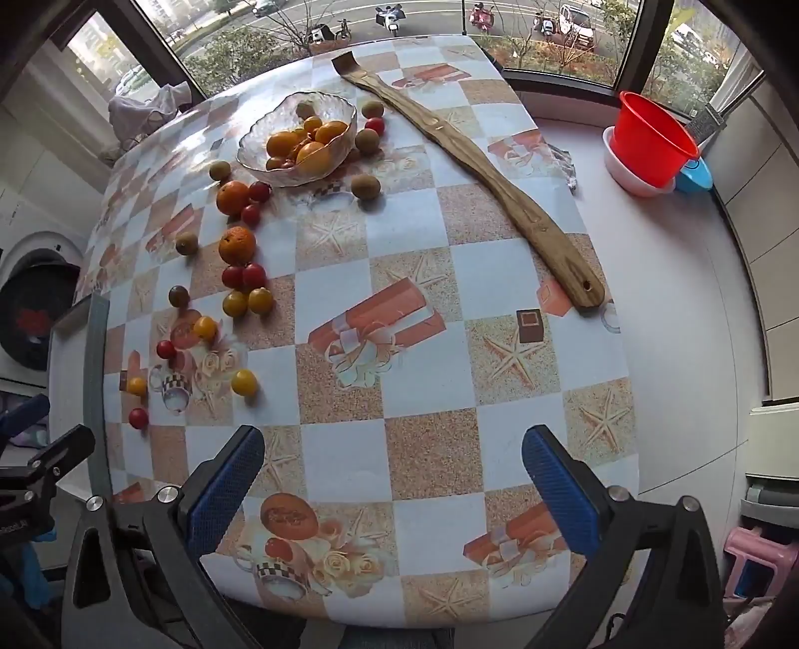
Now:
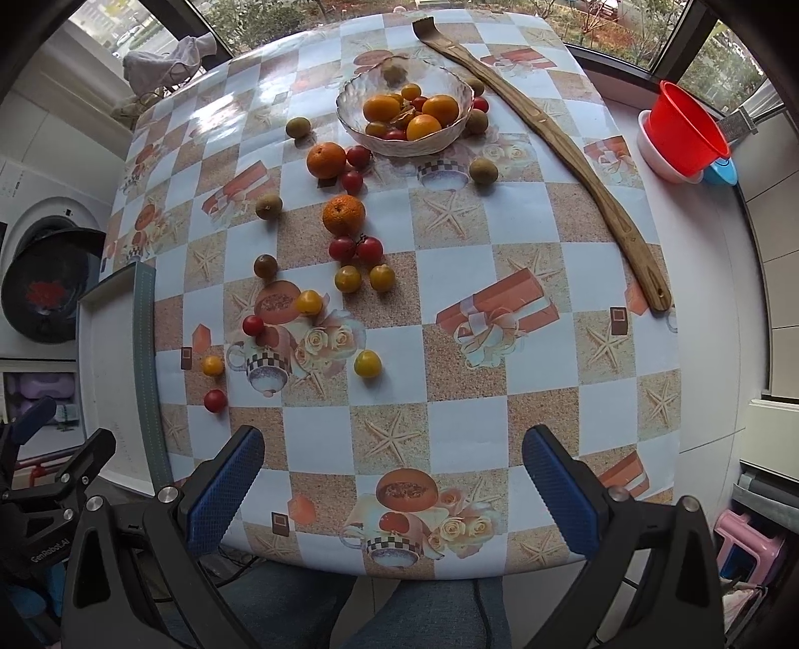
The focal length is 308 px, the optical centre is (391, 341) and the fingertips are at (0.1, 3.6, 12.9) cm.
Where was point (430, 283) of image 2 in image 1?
[306, 304]
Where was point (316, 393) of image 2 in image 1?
[210, 413]
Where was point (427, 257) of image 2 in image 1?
[304, 278]
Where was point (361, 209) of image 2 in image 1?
[250, 239]
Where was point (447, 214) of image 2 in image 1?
[328, 234]
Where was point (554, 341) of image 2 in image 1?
[440, 354]
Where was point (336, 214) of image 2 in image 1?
[225, 244]
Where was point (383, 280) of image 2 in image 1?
[258, 303]
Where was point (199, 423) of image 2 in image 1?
[132, 440]
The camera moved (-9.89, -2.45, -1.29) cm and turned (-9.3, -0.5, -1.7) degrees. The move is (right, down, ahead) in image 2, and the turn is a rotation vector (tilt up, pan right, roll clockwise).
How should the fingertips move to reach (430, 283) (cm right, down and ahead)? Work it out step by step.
In image 1: (306, 304)
Lens distortion: small
With the camera's turn undone = (306, 304) rotated by (9.3, 0.5, 1.7) degrees = (308, 249)
Shift in x = 308 - 430 = -122 px
Pixels from centre = 308 - 391 = -83 px
Depth = (focal length * move right - pixels from centre * move ahead) / shift = (308 * (-9.89) - (-83) * (-1.29)) / (-122) = (-3046.12 - 107.07) / (-122) = -3153.19 / (-122) = 25.8 cm
Right of the camera = (x - centre x) * depth / focal length = (430 - 391) * 25.8 / 308 = 3.3 cm
Down from the camera = (y - centre y) * depth / focal length = (283 - 341) * 25.8 / 308 = -4.9 cm
Offset = (right, down, depth) - fingertips = (3.3, -4.9, 25.8) - (0.1, 3.6, 12.9) = (3.2, -8.5, 12.9) cm
Is that point where the fingertips would close? no
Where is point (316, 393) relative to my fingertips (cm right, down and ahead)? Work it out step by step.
In image 1: (210, 413)
Lens distortion: too large to triangulate
Estimated depth ≈ 26.0 cm
Right of the camera ≈ -6.5 cm
Down from the camera ≈ 4.6 cm
Offset = (right, down, depth) - fingertips = (-6.5, 4.6, 26.0) - (0.1, 3.6, 12.9) = (-6.6, 1.0, 13.1) cm
Is that point where the fingertips would close? no
